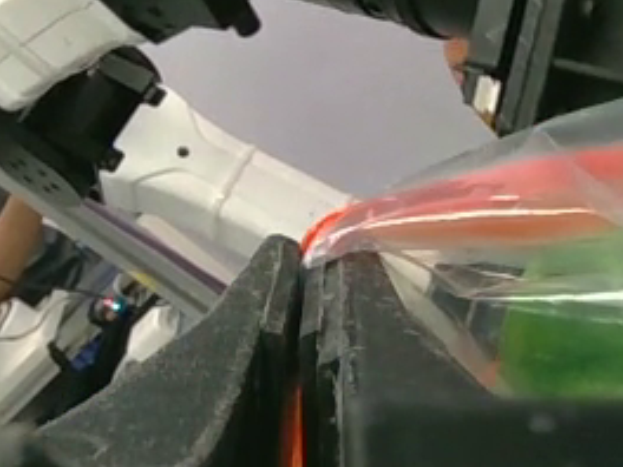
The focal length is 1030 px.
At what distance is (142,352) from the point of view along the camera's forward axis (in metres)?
1.213

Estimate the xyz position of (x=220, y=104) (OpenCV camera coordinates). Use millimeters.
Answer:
(-76, -111, 874)

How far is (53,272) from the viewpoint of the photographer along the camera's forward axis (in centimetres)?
165.6

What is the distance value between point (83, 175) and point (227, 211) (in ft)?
0.273

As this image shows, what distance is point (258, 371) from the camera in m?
0.095

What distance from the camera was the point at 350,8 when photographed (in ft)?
1.074

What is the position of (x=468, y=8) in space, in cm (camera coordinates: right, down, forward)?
(4.6, -6.6, 29.2)

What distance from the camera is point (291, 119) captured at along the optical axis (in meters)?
0.880

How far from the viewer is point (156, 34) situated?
1.312 ft

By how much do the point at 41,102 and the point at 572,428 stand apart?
1.841ft

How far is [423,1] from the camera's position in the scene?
302mm

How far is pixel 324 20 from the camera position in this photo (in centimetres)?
83.1

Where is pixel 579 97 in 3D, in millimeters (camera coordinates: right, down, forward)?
(70, -36, 262)

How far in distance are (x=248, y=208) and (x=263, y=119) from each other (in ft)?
1.038

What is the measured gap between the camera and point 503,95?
0.262 m
